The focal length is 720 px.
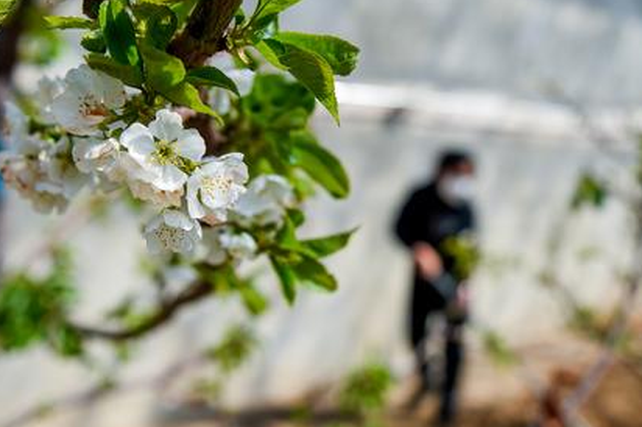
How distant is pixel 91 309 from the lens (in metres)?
3.25

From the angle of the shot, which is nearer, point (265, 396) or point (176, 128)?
point (176, 128)

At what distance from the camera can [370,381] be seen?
2.48m

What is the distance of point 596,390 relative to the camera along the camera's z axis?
423 cm

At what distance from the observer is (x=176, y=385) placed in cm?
359

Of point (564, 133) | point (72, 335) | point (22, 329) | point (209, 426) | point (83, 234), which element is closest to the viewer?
point (72, 335)

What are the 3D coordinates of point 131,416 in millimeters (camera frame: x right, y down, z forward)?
(-924, 996, 3602)

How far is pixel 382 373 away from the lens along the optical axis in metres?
2.46

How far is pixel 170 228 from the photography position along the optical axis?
2.30 ft

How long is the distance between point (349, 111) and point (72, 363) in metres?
1.70

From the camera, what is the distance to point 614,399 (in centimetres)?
414

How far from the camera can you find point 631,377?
4.38 metres

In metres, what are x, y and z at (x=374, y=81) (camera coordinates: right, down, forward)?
(0.27, -0.67, 3.62)

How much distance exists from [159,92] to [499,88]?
3801 mm

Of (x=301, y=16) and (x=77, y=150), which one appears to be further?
(x=301, y=16)

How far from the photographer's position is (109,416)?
353 cm

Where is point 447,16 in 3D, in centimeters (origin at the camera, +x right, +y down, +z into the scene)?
(69, -107, 383)

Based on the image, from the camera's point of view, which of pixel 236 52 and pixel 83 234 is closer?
pixel 236 52

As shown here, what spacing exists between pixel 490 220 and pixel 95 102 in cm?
402

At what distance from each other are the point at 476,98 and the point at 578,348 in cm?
212

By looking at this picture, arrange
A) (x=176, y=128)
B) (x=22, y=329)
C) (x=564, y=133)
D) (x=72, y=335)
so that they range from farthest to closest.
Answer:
(x=564, y=133)
(x=22, y=329)
(x=72, y=335)
(x=176, y=128)

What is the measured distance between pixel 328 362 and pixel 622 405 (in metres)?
1.72

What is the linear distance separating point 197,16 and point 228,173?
15 cm
